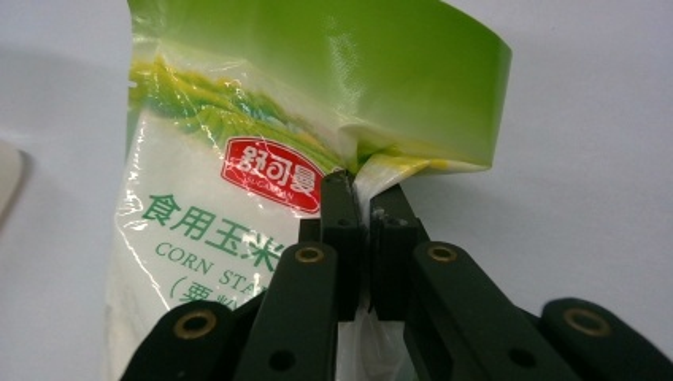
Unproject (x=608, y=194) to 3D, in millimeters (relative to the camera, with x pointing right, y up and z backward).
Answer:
(101, -2, -126)

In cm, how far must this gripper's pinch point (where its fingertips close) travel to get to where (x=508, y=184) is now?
6.5

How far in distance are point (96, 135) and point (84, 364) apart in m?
0.13

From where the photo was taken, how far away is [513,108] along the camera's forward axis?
0.14 metres

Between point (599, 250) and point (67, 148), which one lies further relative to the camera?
point (67, 148)

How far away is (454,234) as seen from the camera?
13.7 cm

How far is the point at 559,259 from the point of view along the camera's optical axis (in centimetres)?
12.5

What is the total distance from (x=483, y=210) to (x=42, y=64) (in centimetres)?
31.8

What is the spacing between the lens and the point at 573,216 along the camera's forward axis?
12.7 cm

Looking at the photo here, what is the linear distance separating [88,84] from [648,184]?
309mm

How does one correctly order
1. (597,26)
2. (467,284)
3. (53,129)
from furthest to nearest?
(53,129) → (597,26) → (467,284)

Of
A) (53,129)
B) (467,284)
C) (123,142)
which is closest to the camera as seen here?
(467,284)

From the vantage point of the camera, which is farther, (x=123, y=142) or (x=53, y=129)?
(x=53, y=129)

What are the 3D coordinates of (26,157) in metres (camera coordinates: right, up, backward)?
(-0.205, 0.021, -0.227)

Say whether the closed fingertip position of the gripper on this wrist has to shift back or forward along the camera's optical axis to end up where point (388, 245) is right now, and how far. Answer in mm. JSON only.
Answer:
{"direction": "back", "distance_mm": 34}

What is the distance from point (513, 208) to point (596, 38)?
83mm

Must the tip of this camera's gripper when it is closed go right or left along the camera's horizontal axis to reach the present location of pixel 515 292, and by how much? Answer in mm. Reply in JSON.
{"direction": "right", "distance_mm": 57}

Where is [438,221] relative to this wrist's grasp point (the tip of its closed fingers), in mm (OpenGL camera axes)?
(33, -6, -28)

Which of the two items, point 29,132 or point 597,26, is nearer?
point 597,26

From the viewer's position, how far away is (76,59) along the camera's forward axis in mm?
245

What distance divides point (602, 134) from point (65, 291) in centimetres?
26.4

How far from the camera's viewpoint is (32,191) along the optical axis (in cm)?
21.5

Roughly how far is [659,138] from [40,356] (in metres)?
0.29

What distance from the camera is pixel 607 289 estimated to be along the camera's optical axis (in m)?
0.12

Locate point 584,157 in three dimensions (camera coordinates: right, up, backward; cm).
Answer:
(9.6, 1.2, -13.2)

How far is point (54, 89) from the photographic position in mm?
241

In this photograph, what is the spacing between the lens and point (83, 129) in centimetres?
21.9
